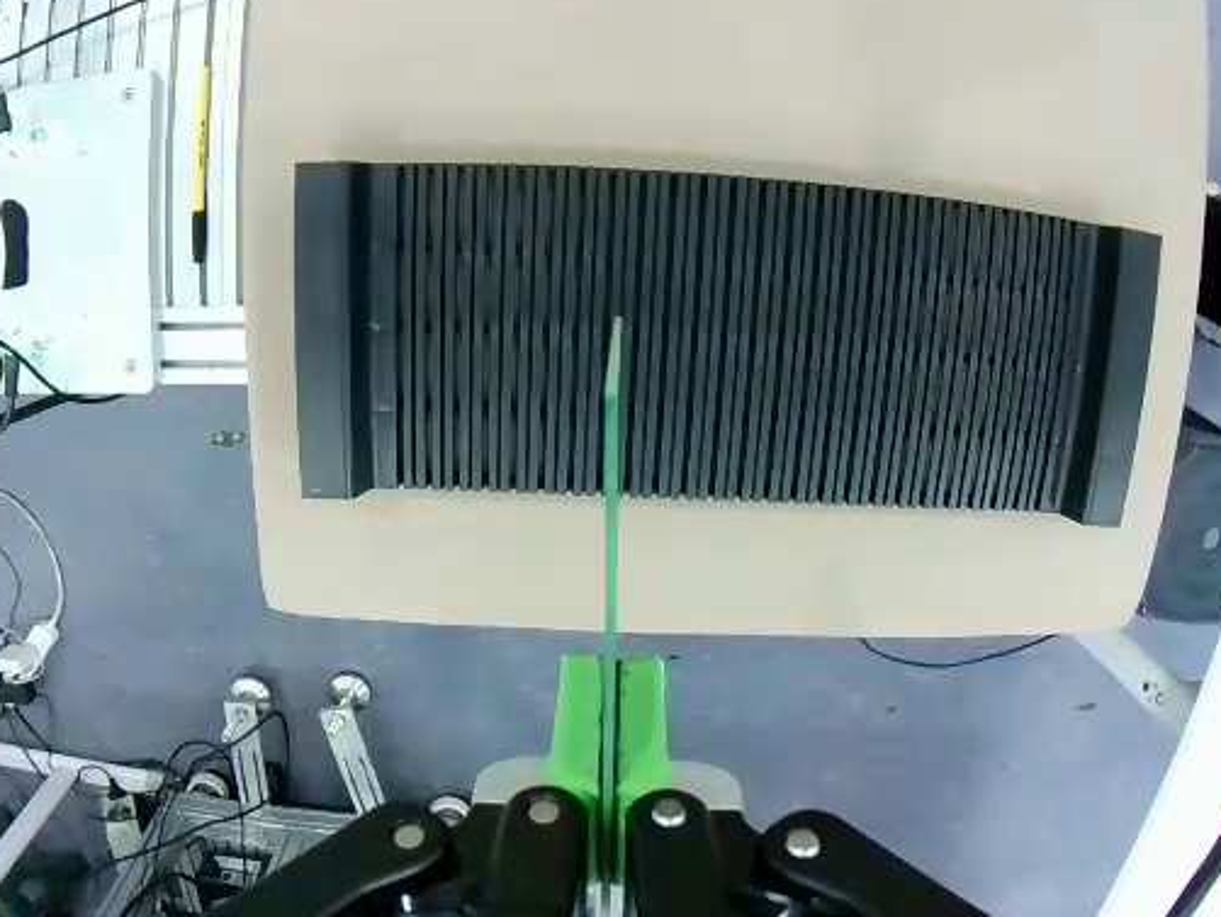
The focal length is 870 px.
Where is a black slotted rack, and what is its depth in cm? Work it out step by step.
Location: (837, 353)
Endpoints: (718, 498), (729, 175)
Apparent size = √((729 - 718)² + (498 - 175)²) = 323 px
True size ≈ 17.8 cm
Distance from the camera = focal length × true size / apparent size = 870 × 17.8 / 323 = 47.9 cm
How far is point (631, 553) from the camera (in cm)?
51.5
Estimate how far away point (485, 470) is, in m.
0.480
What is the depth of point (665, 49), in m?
0.434
